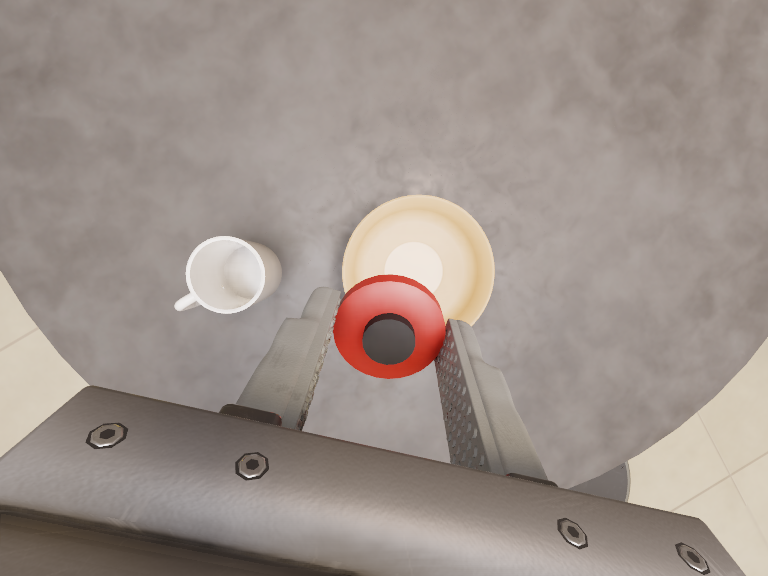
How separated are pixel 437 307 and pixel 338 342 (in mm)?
41

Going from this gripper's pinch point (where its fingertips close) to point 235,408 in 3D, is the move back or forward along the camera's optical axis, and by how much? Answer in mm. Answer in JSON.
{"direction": "back", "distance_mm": 77}

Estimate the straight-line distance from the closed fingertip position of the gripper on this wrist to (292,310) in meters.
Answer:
0.354

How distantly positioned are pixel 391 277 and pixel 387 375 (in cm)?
4.2

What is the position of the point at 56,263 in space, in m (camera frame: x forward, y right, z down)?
(0.463, -0.408, -0.031)

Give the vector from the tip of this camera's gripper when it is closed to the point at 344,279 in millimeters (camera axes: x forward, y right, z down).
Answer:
(277, -48, -25)

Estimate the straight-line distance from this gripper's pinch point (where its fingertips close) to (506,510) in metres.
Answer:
0.097

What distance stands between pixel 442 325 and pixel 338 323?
0.040 meters

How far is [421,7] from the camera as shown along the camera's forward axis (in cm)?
46.6

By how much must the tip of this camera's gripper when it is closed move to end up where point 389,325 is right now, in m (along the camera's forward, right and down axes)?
(-0.016, 0.000, -0.001)

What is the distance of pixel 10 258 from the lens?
0.459 m

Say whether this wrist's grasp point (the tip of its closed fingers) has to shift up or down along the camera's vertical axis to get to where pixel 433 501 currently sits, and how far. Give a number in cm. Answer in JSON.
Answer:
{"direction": "down", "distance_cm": 1.8}

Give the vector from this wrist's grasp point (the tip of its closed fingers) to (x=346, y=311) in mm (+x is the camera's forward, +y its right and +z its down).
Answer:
(-12, -16, -6)

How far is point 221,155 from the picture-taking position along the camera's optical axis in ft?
1.525

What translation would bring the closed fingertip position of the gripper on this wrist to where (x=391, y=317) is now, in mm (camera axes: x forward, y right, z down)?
(-16, 1, -4)

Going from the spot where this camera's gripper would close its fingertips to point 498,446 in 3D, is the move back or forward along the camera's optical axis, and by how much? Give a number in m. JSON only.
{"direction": "back", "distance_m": 0.063}

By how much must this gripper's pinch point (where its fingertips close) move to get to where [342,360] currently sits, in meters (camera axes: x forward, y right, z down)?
(0.341, -0.057, 0.081)

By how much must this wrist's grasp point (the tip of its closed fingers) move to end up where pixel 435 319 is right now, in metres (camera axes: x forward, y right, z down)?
(-0.011, 0.017, -0.003)

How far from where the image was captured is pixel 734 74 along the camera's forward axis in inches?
19.52

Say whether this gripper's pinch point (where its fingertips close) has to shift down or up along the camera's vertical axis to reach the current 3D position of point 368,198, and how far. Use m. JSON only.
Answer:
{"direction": "up", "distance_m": 0.131}
